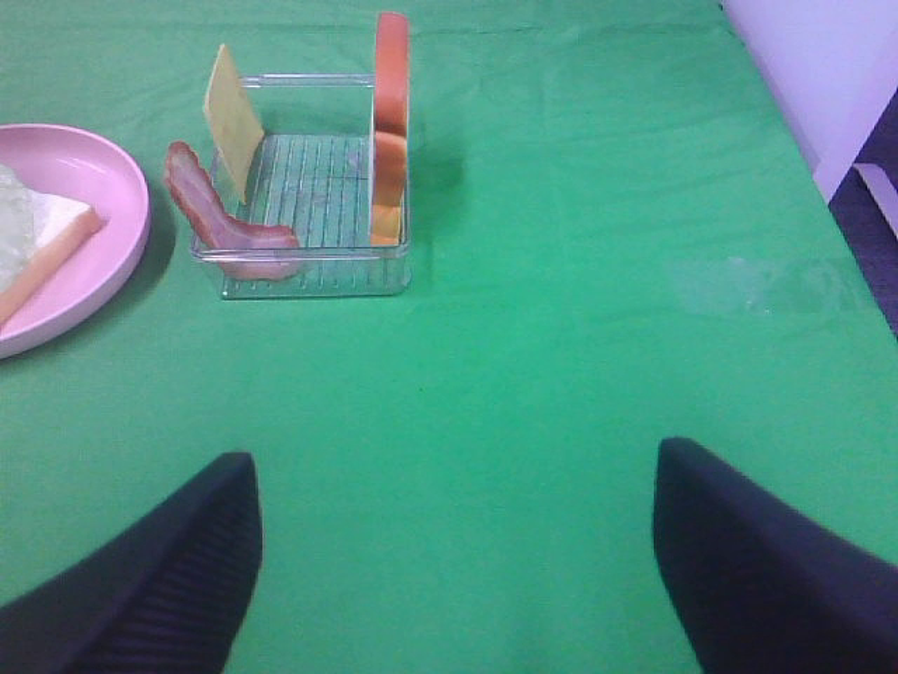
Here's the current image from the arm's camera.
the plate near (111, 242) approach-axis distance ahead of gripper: 14 inches
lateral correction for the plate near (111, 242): Left
